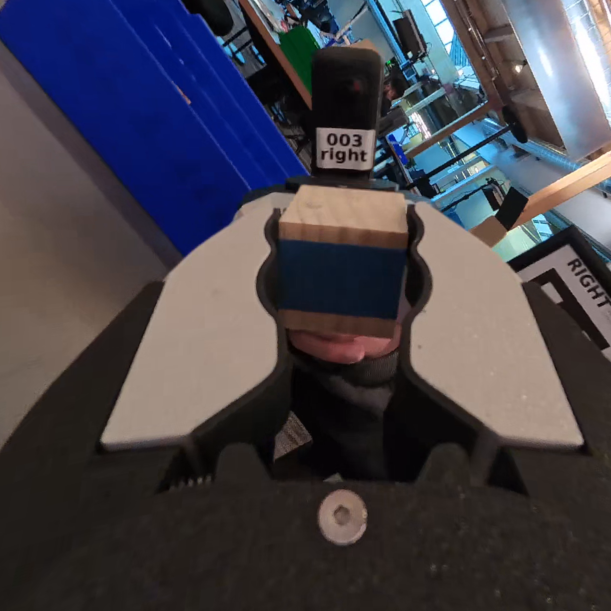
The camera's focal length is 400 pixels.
Which is the far one, the blue bin @ (139,90) or the striped wooden cube @ (342,272)?
the blue bin
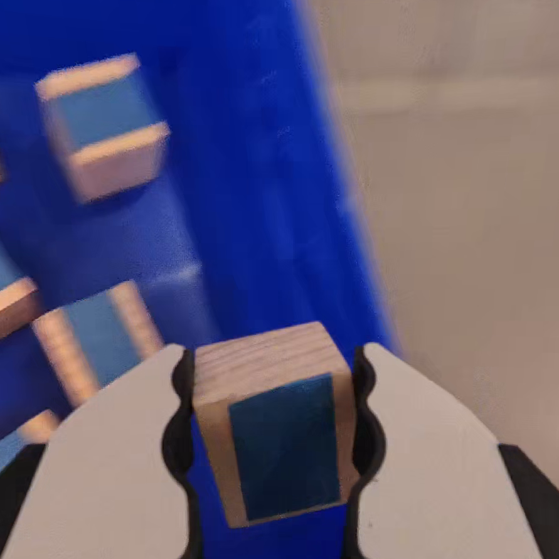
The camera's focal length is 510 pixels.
Which is the far one, the wooden cube @ (273,420) or point (521,238)?
point (521,238)
